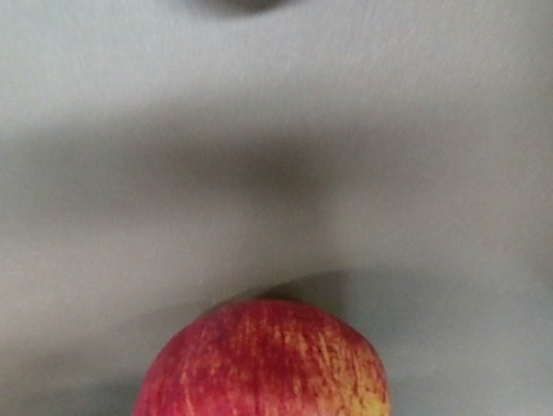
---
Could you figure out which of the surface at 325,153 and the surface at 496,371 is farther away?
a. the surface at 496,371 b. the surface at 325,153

a. the surface at 496,371

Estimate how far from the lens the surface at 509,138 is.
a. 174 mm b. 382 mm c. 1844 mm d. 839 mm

a. 174 mm

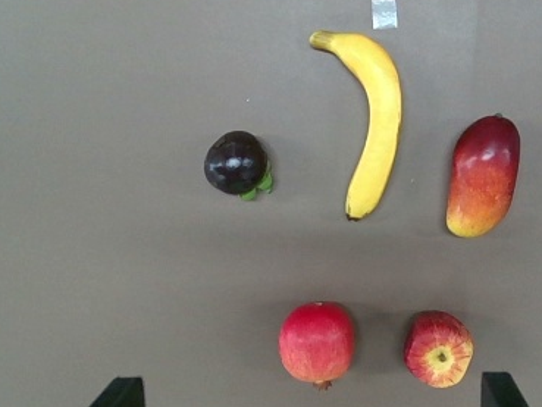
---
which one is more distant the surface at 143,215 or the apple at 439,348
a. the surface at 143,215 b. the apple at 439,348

a. the surface at 143,215

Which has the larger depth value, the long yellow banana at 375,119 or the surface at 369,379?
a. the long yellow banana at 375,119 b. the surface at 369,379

b. the surface at 369,379

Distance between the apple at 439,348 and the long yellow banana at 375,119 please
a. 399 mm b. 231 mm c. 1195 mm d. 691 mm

b. 231 mm

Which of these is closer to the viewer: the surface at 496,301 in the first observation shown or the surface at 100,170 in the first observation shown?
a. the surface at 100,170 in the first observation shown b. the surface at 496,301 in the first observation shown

a. the surface at 100,170 in the first observation shown

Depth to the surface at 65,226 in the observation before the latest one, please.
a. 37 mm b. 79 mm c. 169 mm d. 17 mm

c. 169 mm

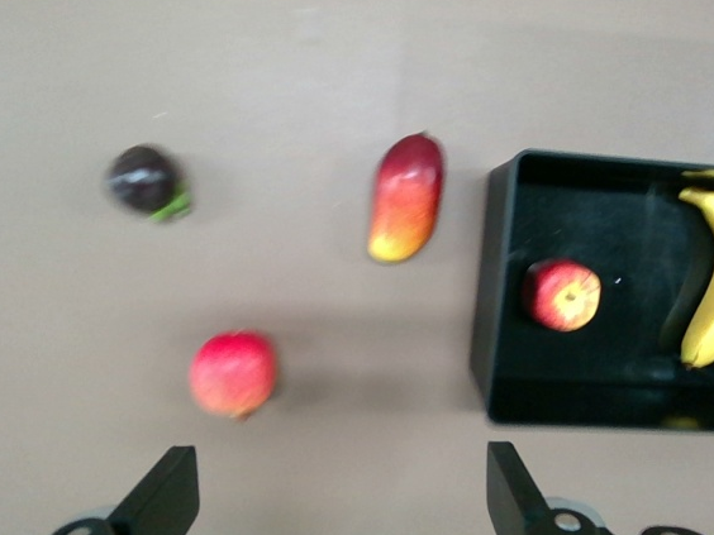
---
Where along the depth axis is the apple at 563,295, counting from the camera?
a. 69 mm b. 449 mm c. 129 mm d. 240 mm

b. 449 mm

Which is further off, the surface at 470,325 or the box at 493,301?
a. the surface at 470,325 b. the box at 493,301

a. the surface at 470,325

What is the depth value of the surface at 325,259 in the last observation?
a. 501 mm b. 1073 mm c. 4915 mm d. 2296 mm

a. 501 mm

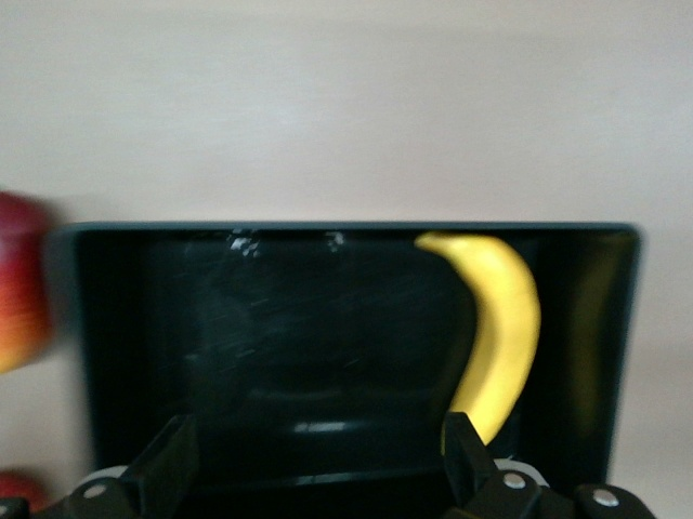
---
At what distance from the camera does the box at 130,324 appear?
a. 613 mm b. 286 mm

b. 286 mm

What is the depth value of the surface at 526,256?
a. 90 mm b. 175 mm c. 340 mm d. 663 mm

c. 340 mm

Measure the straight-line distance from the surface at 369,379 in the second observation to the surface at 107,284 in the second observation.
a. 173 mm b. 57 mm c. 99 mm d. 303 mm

d. 303 mm

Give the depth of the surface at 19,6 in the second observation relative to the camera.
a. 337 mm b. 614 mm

b. 614 mm

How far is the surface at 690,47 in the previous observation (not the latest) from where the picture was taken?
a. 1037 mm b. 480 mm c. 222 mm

b. 480 mm

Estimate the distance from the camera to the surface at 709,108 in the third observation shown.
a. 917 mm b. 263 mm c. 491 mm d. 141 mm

c. 491 mm

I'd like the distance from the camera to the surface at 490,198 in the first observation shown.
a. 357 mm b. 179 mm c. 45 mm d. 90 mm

b. 179 mm

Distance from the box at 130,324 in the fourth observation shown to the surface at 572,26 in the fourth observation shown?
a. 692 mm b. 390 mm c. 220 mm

b. 390 mm

